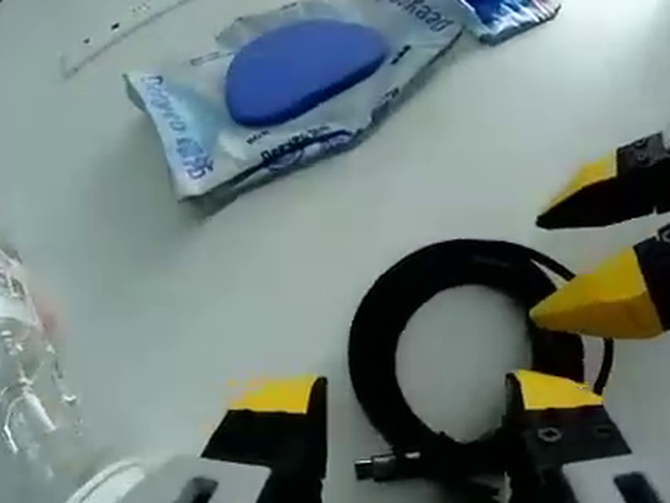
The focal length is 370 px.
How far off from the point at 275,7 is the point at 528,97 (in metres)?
0.208

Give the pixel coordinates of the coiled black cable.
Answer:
[459, 359]

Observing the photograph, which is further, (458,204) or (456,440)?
(458,204)

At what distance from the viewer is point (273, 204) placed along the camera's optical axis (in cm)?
18.3

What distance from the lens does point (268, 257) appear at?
173 millimetres

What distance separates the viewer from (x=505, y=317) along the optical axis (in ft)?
0.510

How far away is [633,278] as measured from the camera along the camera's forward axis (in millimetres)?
81

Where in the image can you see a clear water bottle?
[11, 333]

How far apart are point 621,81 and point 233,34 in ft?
1.015

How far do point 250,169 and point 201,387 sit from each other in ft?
0.348

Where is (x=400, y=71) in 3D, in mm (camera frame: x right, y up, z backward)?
(36, 108, -202)

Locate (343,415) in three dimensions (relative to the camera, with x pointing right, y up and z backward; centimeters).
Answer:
(0.1, -6.9, -14.5)

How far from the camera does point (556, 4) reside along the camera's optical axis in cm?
24.5

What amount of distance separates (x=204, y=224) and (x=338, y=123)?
89mm

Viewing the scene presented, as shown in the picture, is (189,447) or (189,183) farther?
(189,183)

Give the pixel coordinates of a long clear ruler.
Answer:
[187, 4]

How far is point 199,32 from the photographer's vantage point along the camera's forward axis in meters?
0.242

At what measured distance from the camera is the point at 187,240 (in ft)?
0.584

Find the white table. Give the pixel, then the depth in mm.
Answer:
(371, 218), 177 mm

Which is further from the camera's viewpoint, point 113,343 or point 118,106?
point 118,106

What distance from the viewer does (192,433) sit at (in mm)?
145
